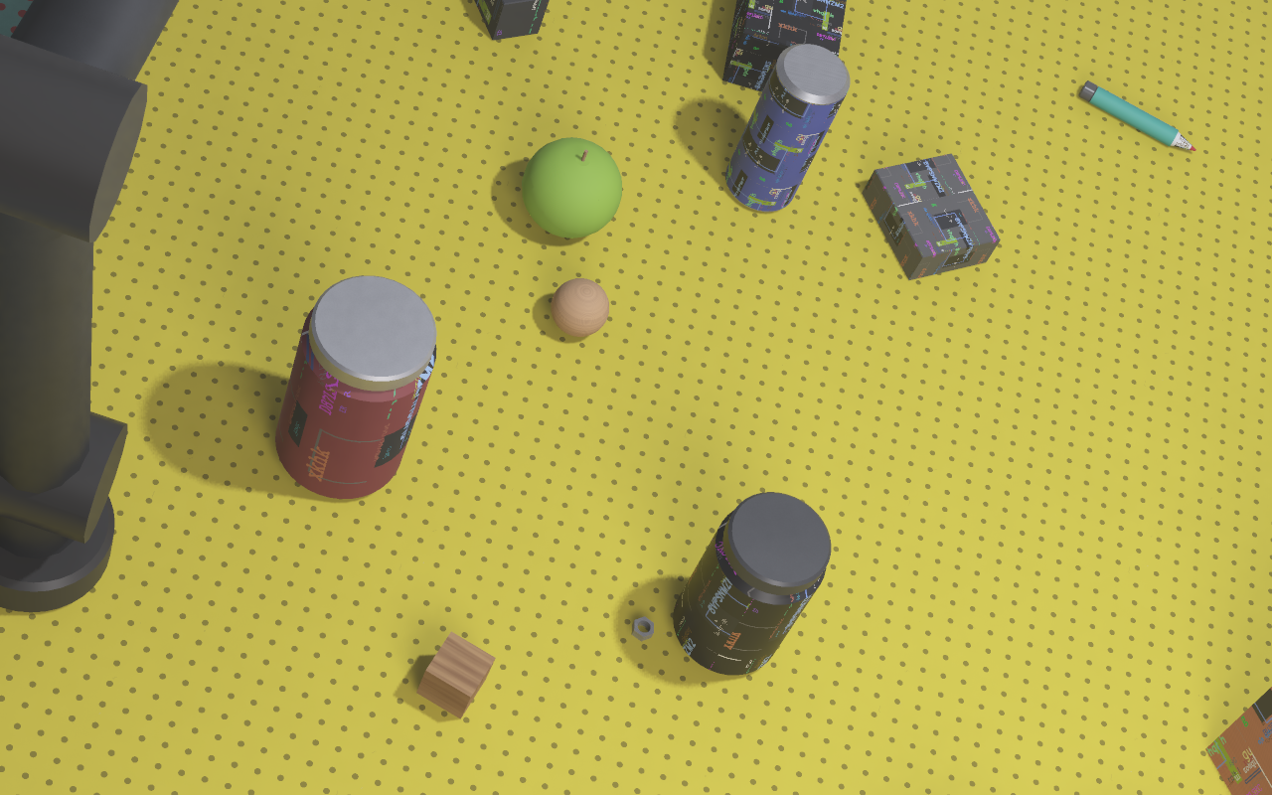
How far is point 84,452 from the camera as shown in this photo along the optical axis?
1.417m

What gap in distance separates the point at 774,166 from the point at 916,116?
185mm

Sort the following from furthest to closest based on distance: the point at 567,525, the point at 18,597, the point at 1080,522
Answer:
1. the point at 1080,522
2. the point at 567,525
3. the point at 18,597

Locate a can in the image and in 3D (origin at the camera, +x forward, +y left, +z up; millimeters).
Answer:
(787, 126), at (1743, -105, 187)

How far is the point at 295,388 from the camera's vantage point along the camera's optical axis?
1.546m

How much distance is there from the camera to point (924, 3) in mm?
1980

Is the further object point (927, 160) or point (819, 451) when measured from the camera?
point (927, 160)

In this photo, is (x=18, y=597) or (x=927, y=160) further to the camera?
(x=927, y=160)

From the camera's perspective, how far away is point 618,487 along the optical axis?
5.482 ft

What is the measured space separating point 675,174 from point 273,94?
292 millimetres

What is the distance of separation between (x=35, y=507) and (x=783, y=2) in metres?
0.716

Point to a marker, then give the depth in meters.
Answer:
[1133,116], 1.955 meters

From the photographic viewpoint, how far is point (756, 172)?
179.0 centimetres

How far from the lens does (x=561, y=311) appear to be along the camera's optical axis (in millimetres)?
1700

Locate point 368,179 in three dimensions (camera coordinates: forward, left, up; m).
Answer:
(1.753, 0.186, 0.151)

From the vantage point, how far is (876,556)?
1.693 metres

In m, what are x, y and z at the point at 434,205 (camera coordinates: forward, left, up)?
(1.755, 0.140, 0.134)

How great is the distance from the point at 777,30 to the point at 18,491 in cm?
69.6

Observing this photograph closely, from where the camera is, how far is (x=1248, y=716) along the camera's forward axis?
1.628 metres
